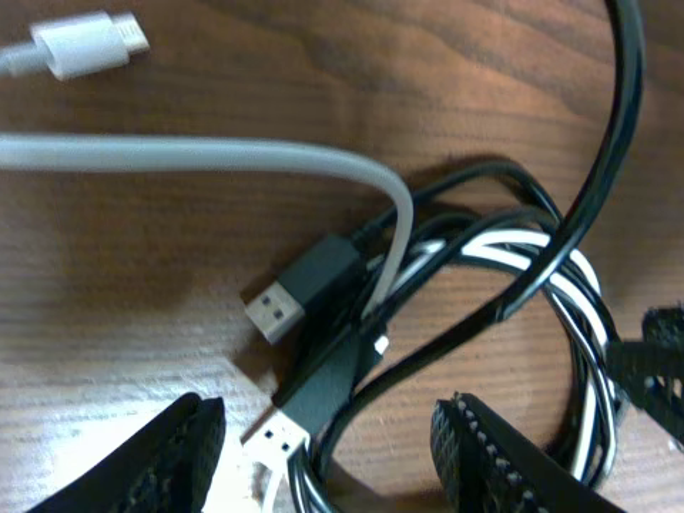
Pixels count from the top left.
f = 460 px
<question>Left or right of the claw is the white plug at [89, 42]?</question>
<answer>Left.</answer>
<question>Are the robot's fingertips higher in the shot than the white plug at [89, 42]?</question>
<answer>No.</answer>
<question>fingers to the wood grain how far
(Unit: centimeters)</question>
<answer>About 7.3 centimetres.</answer>
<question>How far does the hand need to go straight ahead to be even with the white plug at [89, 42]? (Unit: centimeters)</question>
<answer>About 4.3 centimetres.</answer>
